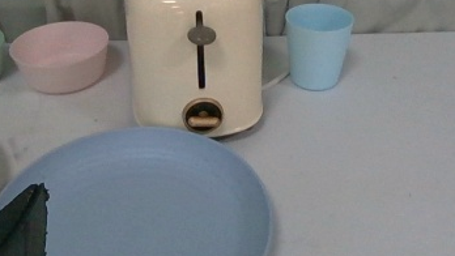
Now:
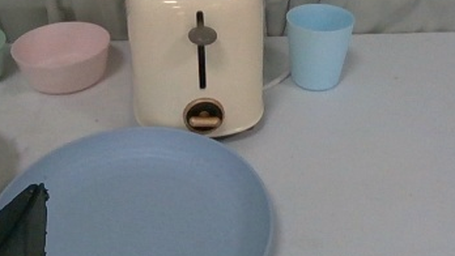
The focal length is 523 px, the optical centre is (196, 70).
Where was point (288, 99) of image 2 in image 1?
[287, 99]
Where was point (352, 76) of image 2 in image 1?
[351, 76]
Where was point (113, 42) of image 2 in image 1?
[112, 42]
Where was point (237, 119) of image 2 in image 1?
[236, 119]
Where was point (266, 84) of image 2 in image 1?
[265, 84]
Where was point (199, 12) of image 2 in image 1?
[198, 12]
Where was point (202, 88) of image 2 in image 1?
[201, 88]
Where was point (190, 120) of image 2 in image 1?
[189, 120]
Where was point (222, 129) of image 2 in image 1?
[222, 129]
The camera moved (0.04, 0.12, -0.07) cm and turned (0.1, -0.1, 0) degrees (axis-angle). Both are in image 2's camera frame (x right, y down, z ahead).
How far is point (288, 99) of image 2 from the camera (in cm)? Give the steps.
Same point in image 1: (287, 99)
Lens distortion: small
Without the rotation = (287, 99) rotated by (-0.1, 0.1, 0) degrees = (288, 100)
Disparity in y = 100 − 99 = 1 px, too small to triangulate
Depth by eye ≈ 60.0 cm
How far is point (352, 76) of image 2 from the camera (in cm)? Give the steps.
Same point in image 1: (351, 76)
Lens distortion: small
Without the rotation = (351, 76) rotated by (-0.1, 0.1, 0) degrees = (352, 77)
Disparity in y = 77 − 76 = 1 px, too small to triangulate
Depth by eye ≈ 64.0 cm
